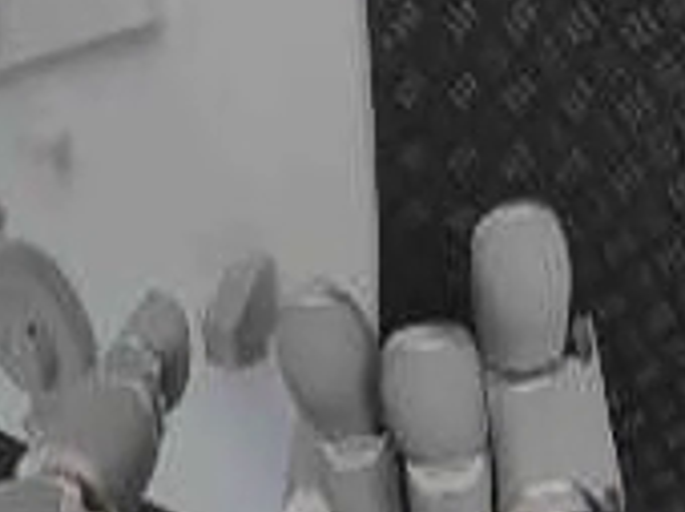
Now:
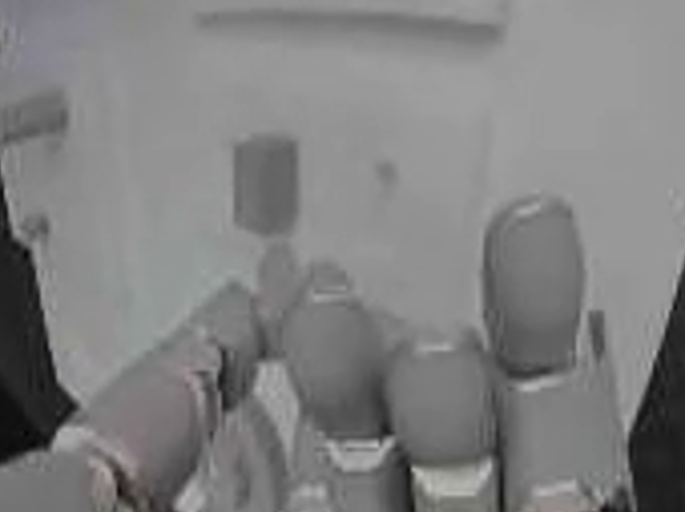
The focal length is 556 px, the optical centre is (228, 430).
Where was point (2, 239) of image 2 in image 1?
out of view
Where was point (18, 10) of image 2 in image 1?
out of view
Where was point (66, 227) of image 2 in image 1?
out of view
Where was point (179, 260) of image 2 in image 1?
out of view
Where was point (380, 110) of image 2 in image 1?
out of view
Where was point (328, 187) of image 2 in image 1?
out of view
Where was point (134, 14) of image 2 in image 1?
out of view
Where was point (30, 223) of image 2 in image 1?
out of view
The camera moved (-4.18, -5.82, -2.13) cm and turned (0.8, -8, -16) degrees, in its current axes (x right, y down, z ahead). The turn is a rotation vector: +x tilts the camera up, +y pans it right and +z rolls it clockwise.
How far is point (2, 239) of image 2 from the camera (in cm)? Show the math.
Same point in image 1: out of view, so can't triangulate
Depth ≈ 47.5 cm
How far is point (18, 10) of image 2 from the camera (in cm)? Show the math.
Same point in image 1: out of view, so can't triangulate
Depth ≈ 27.8 cm
